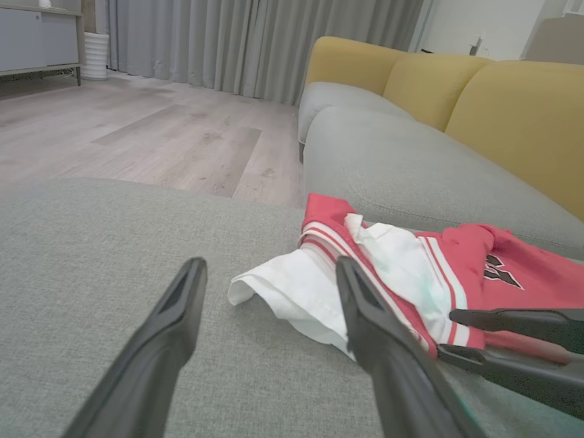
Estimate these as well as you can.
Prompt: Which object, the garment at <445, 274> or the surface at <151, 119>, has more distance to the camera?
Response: The surface at <151, 119>.

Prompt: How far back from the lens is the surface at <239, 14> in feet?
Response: 10.5 feet.

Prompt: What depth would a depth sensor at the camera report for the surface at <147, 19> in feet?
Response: 10.5 feet.

